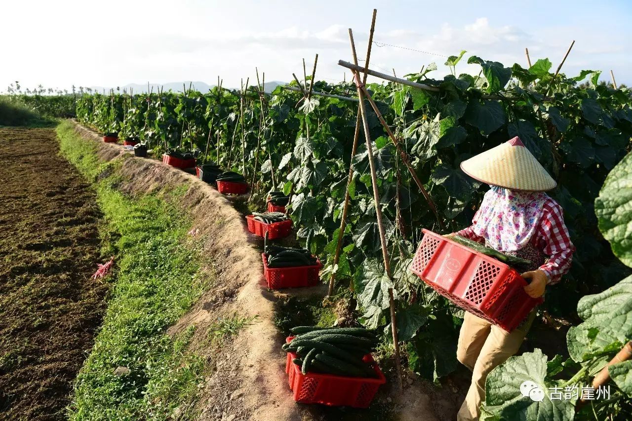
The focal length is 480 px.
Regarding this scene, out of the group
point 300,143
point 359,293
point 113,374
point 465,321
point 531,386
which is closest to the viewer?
point 531,386

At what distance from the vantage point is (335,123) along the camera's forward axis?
5496mm

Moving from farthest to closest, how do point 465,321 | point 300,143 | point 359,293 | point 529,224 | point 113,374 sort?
point 300,143
point 113,374
point 359,293
point 465,321
point 529,224

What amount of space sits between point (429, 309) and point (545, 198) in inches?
53.0

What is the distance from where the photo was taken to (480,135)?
3844 mm

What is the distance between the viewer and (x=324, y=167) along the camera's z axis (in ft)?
17.9

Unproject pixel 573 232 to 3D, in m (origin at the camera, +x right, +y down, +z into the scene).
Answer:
(2.00, 0.17, 3.75)

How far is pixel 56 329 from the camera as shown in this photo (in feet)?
18.2

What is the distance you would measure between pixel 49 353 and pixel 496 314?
4.71m

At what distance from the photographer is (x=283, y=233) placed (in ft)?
23.1

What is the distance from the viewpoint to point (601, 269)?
438cm

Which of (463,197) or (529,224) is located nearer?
(529,224)

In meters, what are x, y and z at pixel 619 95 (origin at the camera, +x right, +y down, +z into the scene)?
(2.98, -1.12, 4.73)

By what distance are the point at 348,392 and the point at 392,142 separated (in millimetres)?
2043

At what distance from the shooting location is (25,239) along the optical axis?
8.27 m

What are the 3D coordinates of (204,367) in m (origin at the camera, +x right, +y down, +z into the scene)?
(-1.06, 1.49, 4.58)

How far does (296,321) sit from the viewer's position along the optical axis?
5211mm

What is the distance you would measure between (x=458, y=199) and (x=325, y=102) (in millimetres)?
3135

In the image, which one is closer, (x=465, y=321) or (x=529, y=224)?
(x=529, y=224)

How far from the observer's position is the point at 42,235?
27.9ft

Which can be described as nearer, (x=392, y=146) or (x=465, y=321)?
(x=465, y=321)

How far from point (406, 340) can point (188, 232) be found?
214 inches

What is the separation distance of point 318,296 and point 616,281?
3036 mm
